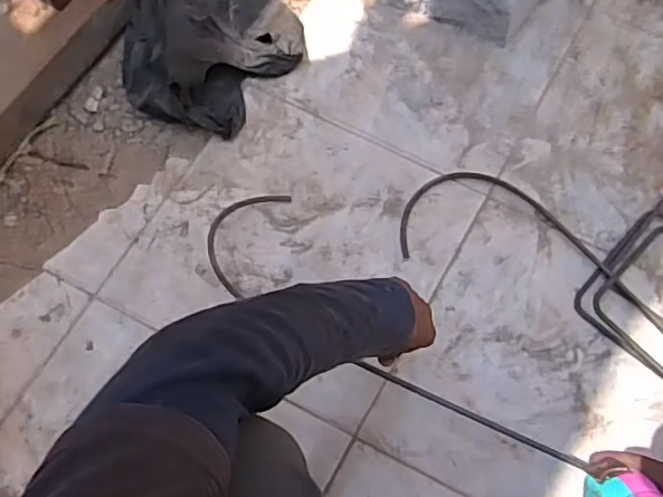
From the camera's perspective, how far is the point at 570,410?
0.79 m

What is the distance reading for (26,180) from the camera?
993 mm

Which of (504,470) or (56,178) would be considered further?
(56,178)

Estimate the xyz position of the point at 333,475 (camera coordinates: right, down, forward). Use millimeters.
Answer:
(4, 281, 764)

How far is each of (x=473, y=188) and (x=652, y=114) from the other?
315mm

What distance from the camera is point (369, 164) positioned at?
97.6cm

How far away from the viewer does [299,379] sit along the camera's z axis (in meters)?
0.42

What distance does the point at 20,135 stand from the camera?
1004mm

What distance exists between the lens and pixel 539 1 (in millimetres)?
1131

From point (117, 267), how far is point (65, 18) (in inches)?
15.42

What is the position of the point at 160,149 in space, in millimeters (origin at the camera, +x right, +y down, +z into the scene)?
(-247, -137, 1005)

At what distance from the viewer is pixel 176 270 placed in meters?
0.90

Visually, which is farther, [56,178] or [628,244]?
[56,178]

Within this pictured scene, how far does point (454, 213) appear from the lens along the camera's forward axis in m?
0.94

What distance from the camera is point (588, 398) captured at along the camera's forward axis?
0.80 meters

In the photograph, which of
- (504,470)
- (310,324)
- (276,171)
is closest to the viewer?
(310,324)

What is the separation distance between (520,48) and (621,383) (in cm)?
55.7

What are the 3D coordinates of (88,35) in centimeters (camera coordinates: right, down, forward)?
(-35.5, -30.5, 105.2)

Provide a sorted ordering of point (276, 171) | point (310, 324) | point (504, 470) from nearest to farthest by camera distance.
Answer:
1. point (310, 324)
2. point (504, 470)
3. point (276, 171)

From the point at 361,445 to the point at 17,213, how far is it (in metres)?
0.59

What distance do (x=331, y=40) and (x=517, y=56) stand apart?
11.48 inches

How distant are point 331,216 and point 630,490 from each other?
0.64 m
